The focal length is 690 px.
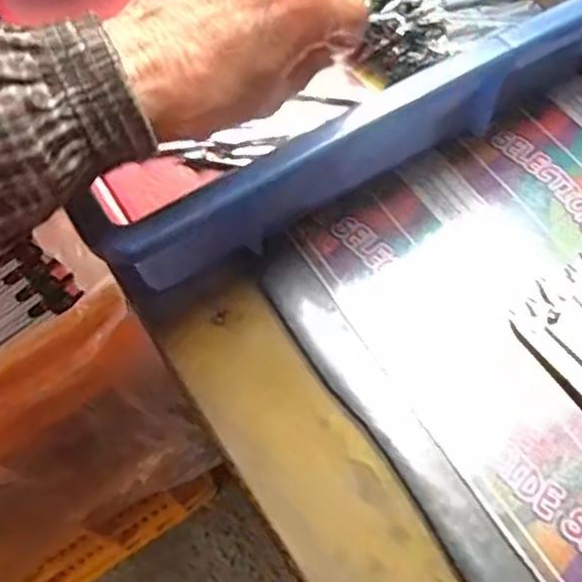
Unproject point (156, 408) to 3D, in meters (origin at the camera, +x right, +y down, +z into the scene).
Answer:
(-0.124, 0.107, 0.662)

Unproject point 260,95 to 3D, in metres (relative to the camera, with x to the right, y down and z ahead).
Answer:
(-0.012, -0.077, 0.264)

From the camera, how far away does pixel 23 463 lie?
1.929 ft

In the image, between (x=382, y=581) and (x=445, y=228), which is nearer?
(x=382, y=581)

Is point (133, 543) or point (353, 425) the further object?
point (133, 543)

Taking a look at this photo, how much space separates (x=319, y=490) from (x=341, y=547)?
2.5cm

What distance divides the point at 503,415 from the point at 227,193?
0.538ft

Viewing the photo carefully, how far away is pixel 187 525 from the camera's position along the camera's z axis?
928 mm

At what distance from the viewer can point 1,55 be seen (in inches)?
8.83

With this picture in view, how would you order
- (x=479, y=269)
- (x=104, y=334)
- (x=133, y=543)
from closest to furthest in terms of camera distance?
(x=479, y=269)
(x=104, y=334)
(x=133, y=543)

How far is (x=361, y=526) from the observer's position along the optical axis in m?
0.305

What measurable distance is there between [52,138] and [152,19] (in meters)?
0.059

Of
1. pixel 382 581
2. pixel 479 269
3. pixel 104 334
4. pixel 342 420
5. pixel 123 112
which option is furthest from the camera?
pixel 104 334

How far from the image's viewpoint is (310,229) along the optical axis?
366 mm

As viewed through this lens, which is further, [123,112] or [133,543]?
[133,543]

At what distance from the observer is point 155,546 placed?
92.0 centimetres

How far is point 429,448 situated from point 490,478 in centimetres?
2.9

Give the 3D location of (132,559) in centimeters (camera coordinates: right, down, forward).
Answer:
(-19.7, 33.4, 91.5)

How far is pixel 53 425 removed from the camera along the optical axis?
58.3 centimetres

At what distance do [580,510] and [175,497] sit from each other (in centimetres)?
68.4

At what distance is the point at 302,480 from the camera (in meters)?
0.312

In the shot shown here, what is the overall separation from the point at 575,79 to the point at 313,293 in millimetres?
217

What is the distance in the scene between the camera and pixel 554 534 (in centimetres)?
29.9
